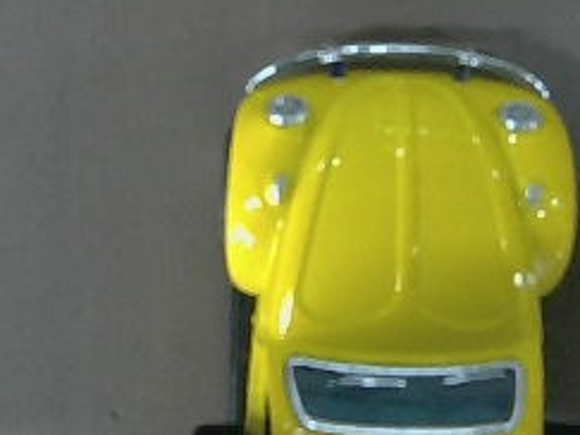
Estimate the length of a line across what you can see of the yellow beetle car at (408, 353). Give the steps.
Real size ~ 3.7 cm
Edges: (249, 353), (540, 353)
Size in pixels = 540 - 249 = 291 px
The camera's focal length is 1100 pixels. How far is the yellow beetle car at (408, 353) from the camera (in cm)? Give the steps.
Depth = focal length * real size / size in pixels = 1100 * 3.7 / 291 = 14.0 cm
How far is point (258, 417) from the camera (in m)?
0.142
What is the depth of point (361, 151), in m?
0.144
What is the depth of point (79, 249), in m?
0.167
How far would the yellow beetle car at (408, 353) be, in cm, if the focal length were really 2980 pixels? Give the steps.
Depth = focal length * real size / size in pixels = 2980 * 3.7 / 291 = 37.9 cm
